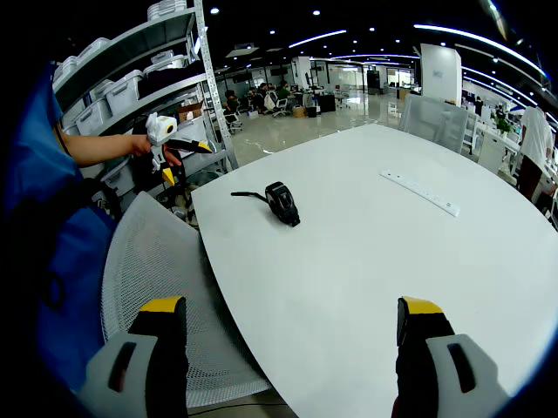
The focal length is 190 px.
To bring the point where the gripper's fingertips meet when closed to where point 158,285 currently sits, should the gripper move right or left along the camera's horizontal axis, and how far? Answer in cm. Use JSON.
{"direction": "left", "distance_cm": 21.5}

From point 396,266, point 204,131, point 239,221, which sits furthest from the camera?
point 204,131

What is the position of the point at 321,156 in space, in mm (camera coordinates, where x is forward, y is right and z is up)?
(716, 142, 231)

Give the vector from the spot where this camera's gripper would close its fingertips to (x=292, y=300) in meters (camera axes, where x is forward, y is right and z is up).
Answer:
(0.175, 0.007, -0.092)

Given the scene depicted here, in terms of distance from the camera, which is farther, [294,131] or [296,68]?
[296,68]

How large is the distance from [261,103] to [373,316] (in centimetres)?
641.6

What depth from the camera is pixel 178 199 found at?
3.973 feet

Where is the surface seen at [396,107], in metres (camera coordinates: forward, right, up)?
(4.236, 3.355, 3.231)

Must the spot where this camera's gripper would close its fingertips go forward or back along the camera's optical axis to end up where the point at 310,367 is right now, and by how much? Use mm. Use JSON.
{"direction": "forward", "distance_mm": 80}

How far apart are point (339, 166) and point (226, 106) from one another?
455.4 centimetres

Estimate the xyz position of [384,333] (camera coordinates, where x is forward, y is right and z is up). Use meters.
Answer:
(0.220, 0.159, -0.194)

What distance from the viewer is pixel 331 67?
192.57 inches

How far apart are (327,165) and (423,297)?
528mm

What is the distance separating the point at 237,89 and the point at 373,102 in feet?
15.306

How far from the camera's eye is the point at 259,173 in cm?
68.2

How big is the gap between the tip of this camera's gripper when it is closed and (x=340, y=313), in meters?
0.196

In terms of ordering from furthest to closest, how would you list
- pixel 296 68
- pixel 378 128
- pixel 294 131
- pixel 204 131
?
pixel 296 68 > pixel 294 131 > pixel 204 131 > pixel 378 128

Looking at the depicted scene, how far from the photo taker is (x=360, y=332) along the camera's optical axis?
234 mm

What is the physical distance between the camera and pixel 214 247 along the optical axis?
0.429 m

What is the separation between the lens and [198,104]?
1.113 metres

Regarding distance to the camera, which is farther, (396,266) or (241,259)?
(241,259)

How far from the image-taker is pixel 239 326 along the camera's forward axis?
0.273 m

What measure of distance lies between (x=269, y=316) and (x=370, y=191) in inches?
16.65

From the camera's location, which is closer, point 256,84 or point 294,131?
point 294,131

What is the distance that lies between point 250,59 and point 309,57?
2.076 meters

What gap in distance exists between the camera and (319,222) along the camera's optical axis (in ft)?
1.436

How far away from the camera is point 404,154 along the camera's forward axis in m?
0.656
